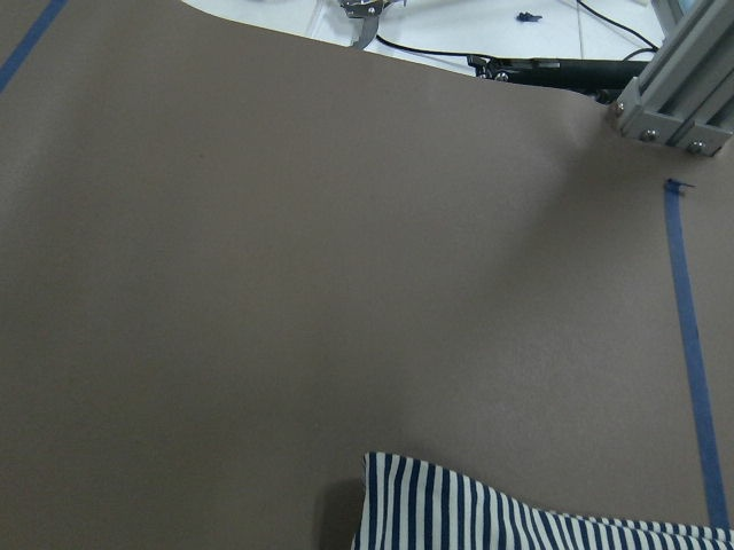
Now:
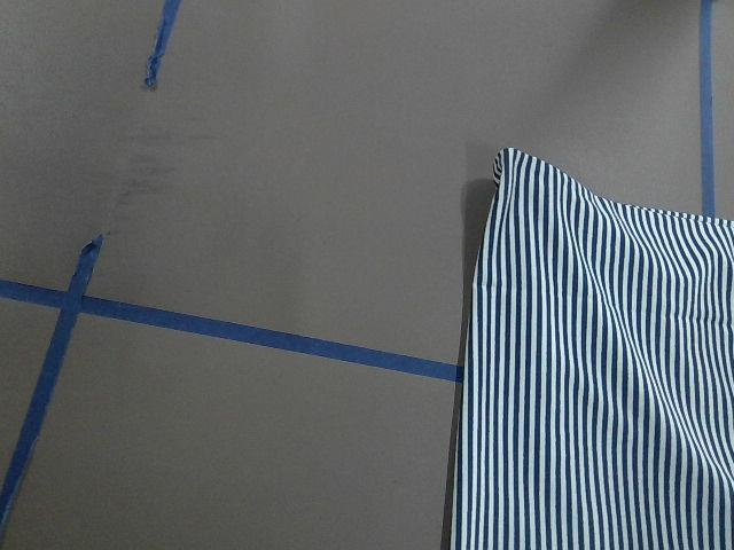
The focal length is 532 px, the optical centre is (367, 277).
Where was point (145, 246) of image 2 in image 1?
out of view
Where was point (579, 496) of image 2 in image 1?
out of view
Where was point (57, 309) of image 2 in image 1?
out of view
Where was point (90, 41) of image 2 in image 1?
out of view
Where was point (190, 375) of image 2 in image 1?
out of view
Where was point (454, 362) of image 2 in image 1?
out of view
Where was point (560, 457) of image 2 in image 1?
out of view
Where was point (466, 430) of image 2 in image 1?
out of view
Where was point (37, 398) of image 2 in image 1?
out of view
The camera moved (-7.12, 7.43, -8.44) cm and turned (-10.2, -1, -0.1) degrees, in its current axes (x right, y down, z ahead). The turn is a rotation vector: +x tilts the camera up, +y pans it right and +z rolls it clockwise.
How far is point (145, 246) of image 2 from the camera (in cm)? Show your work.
Match in image 1: out of view, so can't triangulate
Estimated depth ≈ 32.3 cm
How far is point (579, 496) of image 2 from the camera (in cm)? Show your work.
Match in image 1: out of view, so can't triangulate
Estimated depth ≈ 31.2 cm
